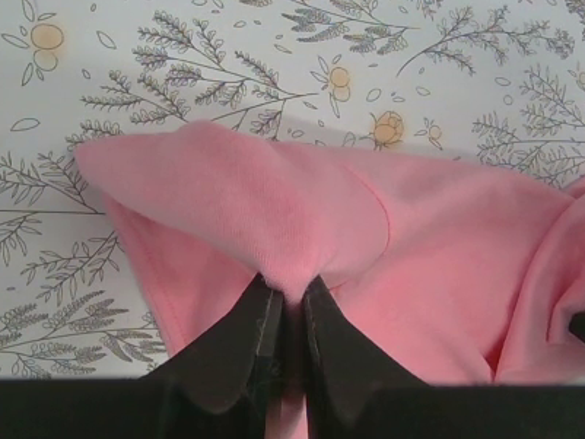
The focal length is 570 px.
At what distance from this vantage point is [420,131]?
312mm

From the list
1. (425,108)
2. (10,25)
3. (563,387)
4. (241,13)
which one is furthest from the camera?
(425,108)

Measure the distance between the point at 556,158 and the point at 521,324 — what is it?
0.115m

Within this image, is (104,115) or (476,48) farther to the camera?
(476,48)

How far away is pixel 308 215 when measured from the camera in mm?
160

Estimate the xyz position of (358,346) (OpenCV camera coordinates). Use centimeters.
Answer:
(1.1, 2.0, 9.2)

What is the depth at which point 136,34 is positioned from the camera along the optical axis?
10.05 inches

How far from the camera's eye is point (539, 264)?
11.96 inches

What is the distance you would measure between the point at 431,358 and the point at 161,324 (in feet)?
0.420

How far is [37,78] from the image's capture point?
0.792ft

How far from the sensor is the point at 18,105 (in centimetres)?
23.9

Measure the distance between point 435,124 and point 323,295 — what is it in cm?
21.8

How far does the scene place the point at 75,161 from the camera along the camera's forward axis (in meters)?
0.249

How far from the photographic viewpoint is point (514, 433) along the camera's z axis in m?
0.032

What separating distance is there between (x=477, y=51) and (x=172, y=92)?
6.92 inches

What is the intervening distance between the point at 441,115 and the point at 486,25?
2.43 inches

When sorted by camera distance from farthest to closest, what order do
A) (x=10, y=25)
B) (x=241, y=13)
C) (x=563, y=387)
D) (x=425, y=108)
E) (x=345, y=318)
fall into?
(x=425, y=108), (x=241, y=13), (x=10, y=25), (x=345, y=318), (x=563, y=387)

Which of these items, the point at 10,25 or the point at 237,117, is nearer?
the point at 10,25

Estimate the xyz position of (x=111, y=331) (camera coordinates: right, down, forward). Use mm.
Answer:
(-81, 50, 257)

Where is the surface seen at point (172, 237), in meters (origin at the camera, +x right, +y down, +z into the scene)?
(-0.053, 0.008, 0.256)

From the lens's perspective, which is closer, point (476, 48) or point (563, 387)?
point (563, 387)

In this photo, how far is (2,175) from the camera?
0.238 m

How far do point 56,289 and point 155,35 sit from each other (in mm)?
121
